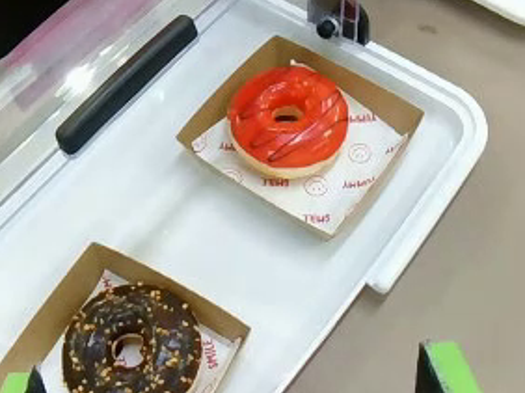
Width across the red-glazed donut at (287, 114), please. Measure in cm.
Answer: 8.8
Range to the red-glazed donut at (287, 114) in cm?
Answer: 51.1
